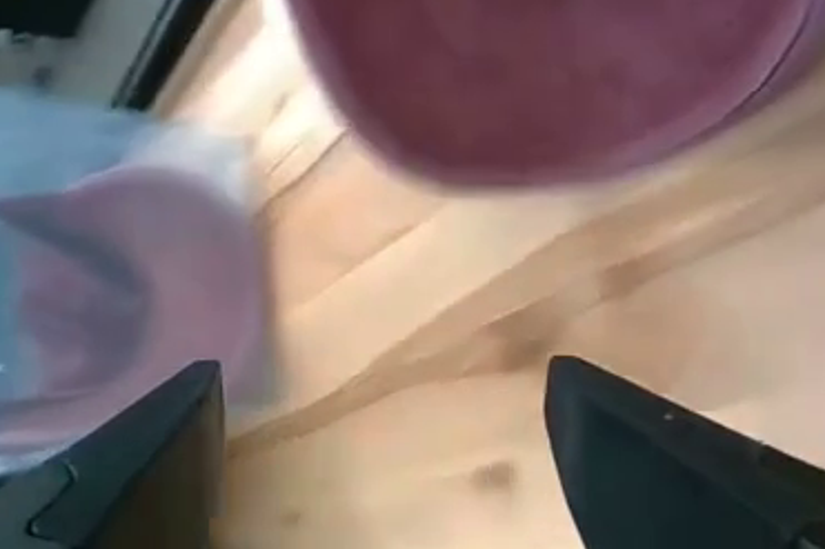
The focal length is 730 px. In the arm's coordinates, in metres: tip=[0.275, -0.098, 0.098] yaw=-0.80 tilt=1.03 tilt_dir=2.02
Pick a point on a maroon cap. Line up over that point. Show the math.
Maroon cap: at (579, 12)
Going straight down, the gripper lands at: (791, 333)
Offset right in the picture ≈ -0.059 m
Offset up in the picture ≈ 0.087 m
Picture right, in the arm's axes = (cos(yaw), sin(yaw)) = (cos(-0.80), sin(-0.80)) = (0.697, -0.717)
Picture up, in the arm's axes = (-sin(yaw), cos(yaw)) = (0.717, 0.697)
Move = offset right * picture right + offset up * picture up = -0.059 * (0.697, -0.717) + 0.087 * (0.717, 0.697) = (0.021, 0.103) m
New position = tip + move = (0.275, -0.098) + (0.021, 0.103) = (0.296, 0.005) m
Distance to move = sqrt(0.021^2 + 0.103^2) = 0.105 m
Lined up to begin with (within 0.02 m)? 0.105 >= 0.02, so no
